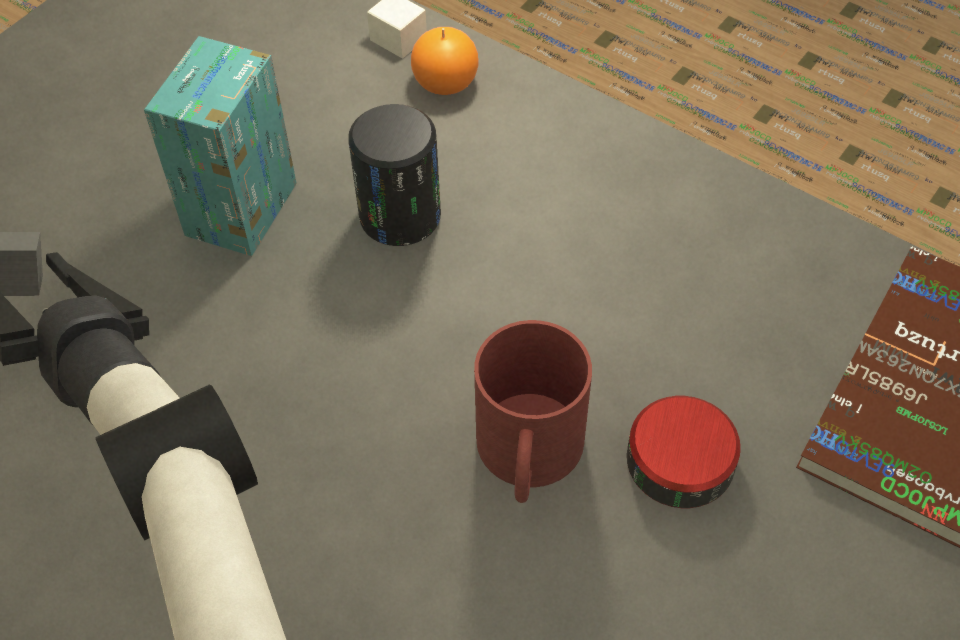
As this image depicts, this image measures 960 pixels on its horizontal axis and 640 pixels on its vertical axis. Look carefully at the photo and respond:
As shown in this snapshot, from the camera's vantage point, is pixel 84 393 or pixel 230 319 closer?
pixel 84 393

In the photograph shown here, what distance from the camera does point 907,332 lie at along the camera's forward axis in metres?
1.029

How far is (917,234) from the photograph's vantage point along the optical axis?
214.1cm

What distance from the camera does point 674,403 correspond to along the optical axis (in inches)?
38.39

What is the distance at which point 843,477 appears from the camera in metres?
0.958

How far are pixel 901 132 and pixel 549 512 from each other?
1.579 m

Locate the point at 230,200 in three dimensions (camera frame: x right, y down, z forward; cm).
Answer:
(-21.0, -10.1, 105.1)

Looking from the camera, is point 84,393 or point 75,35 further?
point 75,35

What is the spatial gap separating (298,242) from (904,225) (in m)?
1.371

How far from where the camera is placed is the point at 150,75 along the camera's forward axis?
1.245 meters

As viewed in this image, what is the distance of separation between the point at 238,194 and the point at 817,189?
4.629 feet

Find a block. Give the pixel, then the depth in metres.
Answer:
[396, 25], 1.225 metres

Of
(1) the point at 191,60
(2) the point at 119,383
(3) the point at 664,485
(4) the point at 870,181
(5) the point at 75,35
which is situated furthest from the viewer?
(4) the point at 870,181

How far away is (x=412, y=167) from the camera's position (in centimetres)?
103.2

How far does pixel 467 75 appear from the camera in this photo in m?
1.191

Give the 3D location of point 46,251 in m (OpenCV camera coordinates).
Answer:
(-0.388, -0.061, 1.116)

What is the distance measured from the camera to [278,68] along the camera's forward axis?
124.8 centimetres

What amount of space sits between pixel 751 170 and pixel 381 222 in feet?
1.151
